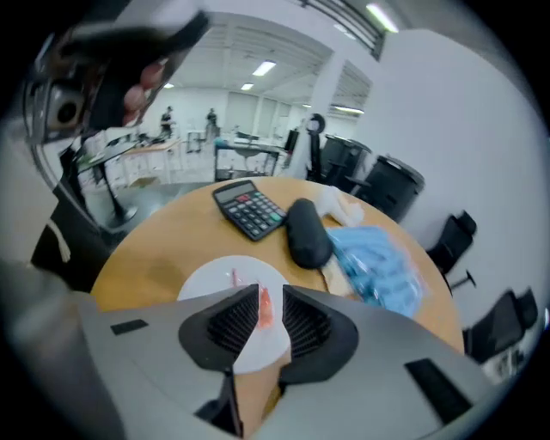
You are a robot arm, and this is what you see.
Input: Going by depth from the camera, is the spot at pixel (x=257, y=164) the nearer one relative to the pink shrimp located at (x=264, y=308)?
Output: Nope.
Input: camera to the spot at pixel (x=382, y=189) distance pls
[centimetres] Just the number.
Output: 101
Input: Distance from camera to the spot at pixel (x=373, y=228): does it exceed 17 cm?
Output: Yep.
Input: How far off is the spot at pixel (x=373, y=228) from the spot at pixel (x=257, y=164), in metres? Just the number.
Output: 2.20
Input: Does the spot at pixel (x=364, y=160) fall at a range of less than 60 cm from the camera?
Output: Nope.
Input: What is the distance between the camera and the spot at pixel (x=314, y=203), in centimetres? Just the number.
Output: 34
